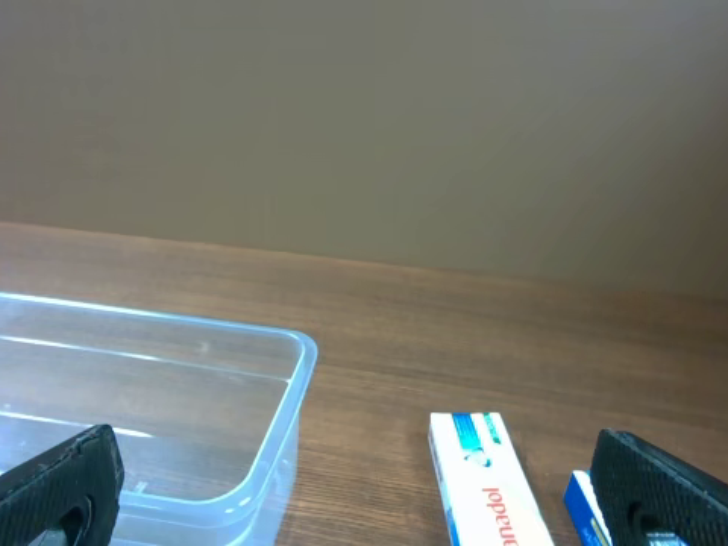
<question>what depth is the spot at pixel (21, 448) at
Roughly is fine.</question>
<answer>Approx. 0.33 meters.</answer>
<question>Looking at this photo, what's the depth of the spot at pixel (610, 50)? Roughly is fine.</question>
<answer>Approx. 0.50 meters.</answer>
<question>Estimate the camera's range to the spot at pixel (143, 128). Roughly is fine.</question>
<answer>Approx. 0.61 meters.</answer>
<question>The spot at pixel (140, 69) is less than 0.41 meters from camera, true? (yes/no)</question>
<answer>No.</answer>
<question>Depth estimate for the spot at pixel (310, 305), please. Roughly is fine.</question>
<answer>Approx. 0.53 meters.</answer>
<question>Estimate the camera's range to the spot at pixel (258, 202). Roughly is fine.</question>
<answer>Approx. 0.63 meters.</answer>
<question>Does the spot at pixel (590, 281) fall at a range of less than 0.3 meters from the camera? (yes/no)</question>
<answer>No.</answer>
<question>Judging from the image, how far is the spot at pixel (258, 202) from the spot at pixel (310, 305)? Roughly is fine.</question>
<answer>Approx. 0.17 meters.</answer>
